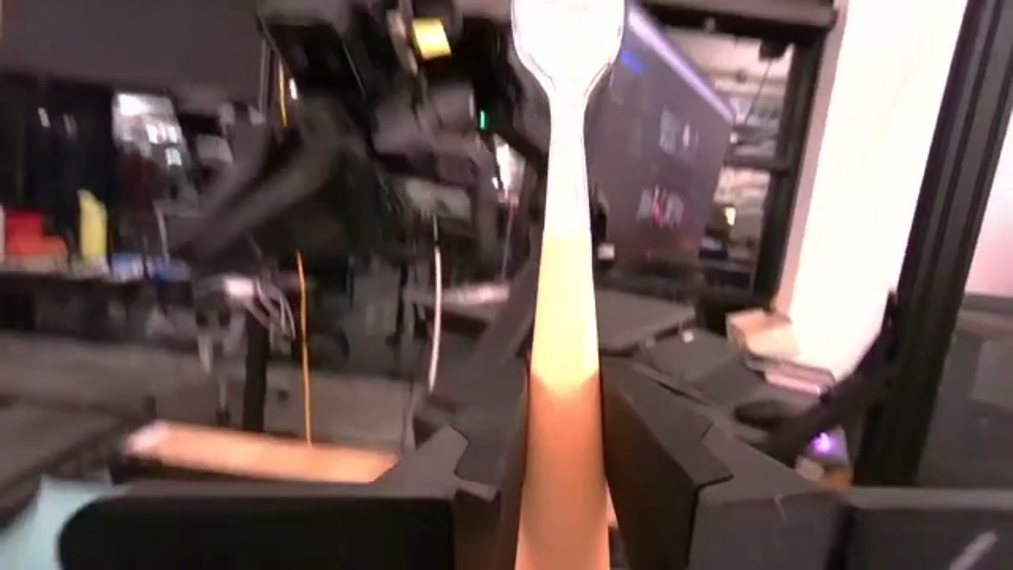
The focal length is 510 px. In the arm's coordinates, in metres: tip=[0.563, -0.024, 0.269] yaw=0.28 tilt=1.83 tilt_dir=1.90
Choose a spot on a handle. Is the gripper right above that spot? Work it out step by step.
Handle: pixel (564, 380)
Where the gripper would land: (558, 379)
Error right in the picture ≈ 0.000 m
Error up in the picture ≈ -0.011 m
Picture right, in the arm's axes = (cos(yaw), sin(yaw)) = (cos(0.28), sin(0.28)) = (0.961, 0.276)
Picture up, in the arm's axes = (-sin(yaw), cos(yaw)) = (-0.276, 0.961)
Move = error right × picture right + error up × picture up = 0.000 × (0.961, 0.276) + (-0.011) × (-0.276, 0.961) = (0.003, -0.011) m
New position = tip + move = (0.563, -0.024) + (0.003, -0.011) = (0.566, -0.035) m
Length of the move = √(0.003² + (-0.011)²) = 0.011 m
Lined up (within 0.02 m)? 0.011 < 0.02, so yes
